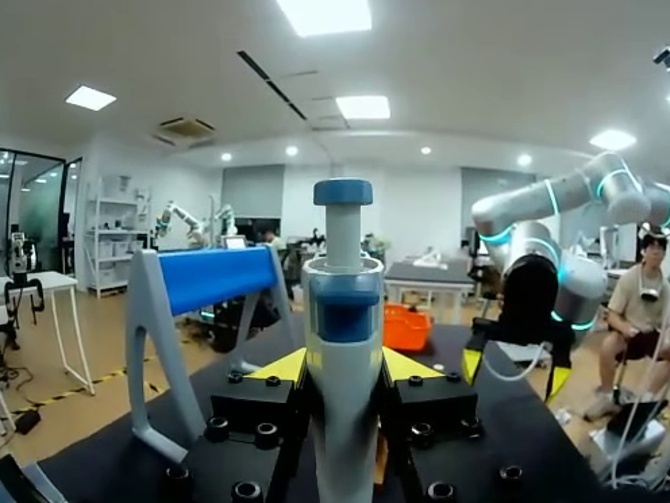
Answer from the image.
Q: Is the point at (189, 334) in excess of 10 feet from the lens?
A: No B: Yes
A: A: No
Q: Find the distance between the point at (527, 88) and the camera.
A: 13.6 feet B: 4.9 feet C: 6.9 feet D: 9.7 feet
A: C: 6.9 feet
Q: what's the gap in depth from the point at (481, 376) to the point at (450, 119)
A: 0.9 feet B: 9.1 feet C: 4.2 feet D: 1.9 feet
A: B: 9.1 feet
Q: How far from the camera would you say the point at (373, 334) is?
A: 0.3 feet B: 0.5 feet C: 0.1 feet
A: A: 0.3 feet
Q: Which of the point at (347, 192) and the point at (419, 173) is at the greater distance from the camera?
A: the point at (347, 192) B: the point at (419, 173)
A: B: the point at (419, 173)
